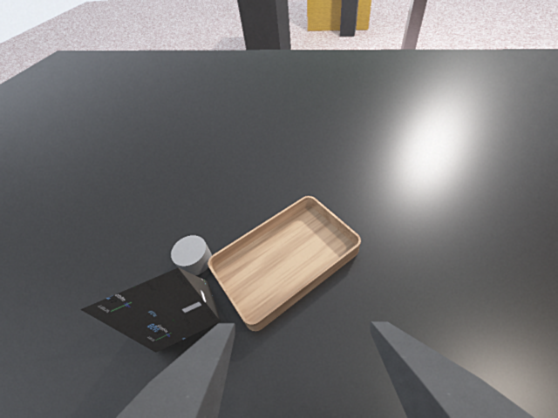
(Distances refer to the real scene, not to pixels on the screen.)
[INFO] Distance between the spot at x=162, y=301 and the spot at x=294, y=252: 14.2 cm
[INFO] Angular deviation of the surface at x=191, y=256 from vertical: 90°
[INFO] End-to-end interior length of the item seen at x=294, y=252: 13.5 cm
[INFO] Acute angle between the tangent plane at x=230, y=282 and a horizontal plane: 0°
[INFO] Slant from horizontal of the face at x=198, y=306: 90°
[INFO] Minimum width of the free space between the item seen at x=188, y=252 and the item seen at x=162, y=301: 1.3 cm
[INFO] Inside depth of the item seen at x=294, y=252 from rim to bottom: 1.7 cm
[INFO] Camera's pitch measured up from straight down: 40°
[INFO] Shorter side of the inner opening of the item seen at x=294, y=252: 8.2 cm
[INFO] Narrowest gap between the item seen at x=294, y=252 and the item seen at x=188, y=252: 0.7 cm
